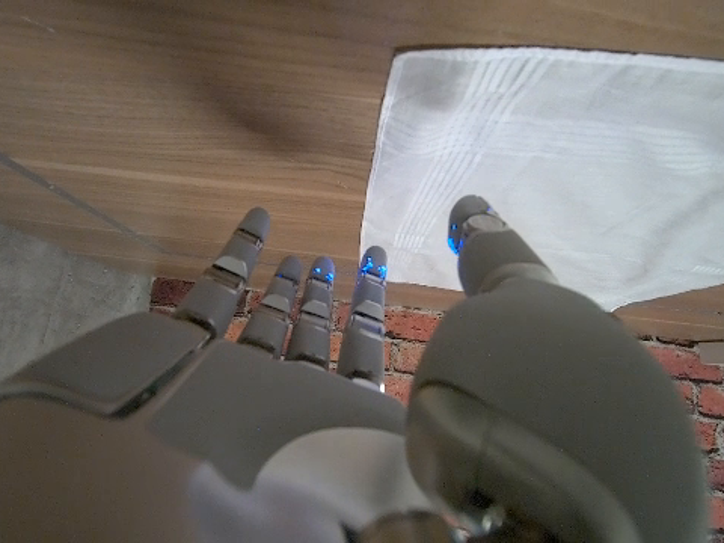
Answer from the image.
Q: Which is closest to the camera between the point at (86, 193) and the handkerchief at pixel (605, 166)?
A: the handkerchief at pixel (605, 166)
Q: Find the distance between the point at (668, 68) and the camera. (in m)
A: 0.145 metres
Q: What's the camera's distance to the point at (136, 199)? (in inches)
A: 12.7 inches
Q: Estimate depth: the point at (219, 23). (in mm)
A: 137 millimetres
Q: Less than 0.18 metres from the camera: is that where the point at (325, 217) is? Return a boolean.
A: false
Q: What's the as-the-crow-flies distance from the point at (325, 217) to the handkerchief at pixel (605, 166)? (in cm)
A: 21.0 centimetres
